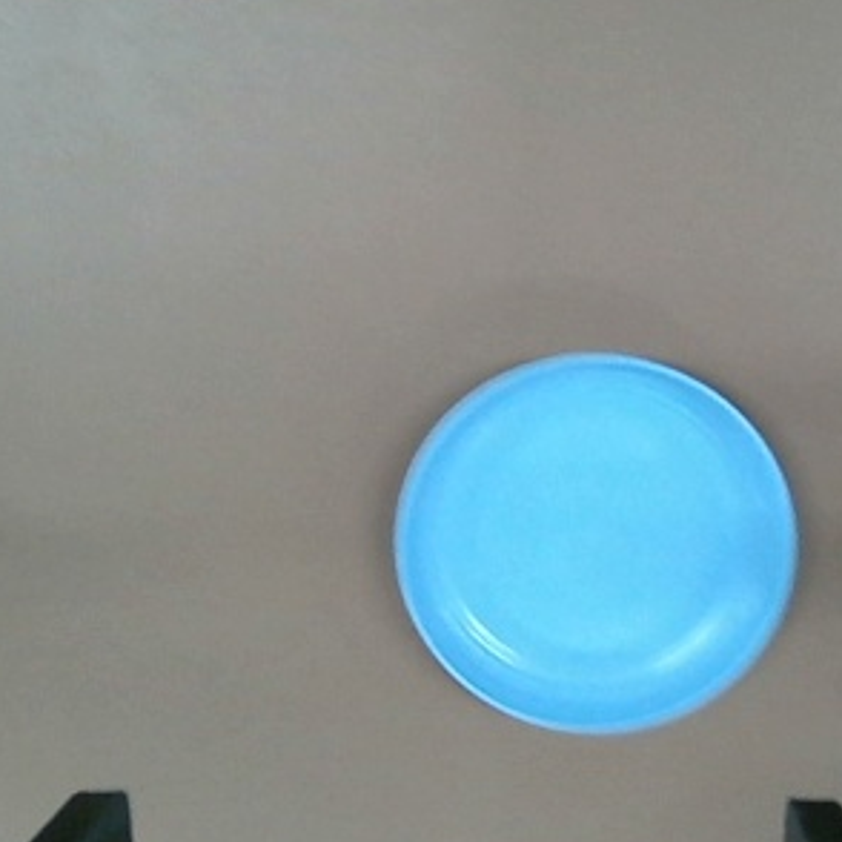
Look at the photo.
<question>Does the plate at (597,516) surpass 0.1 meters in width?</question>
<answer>yes</answer>
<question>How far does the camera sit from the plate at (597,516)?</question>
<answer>approx. 56.2 centimeters</answer>
